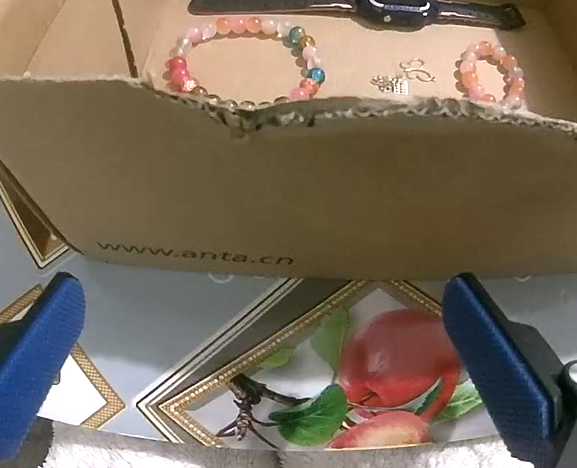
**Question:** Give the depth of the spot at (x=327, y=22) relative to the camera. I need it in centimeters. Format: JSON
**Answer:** {"result_cm": 25}

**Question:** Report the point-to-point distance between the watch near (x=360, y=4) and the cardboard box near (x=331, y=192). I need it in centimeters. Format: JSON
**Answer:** {"result_cm": 19}

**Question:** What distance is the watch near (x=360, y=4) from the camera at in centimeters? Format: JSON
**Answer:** {"result_cm": 25}

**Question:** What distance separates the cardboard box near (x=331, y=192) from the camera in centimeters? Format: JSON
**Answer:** {"result_cm": 12}

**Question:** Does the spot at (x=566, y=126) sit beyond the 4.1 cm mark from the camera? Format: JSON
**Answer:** {"result": true}

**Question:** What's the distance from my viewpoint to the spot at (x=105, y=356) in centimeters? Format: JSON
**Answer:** {"result_cm": 17}

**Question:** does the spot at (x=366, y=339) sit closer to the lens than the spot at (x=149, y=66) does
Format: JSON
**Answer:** {"result": true}

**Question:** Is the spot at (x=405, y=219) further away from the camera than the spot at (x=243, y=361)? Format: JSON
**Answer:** {"result": false}

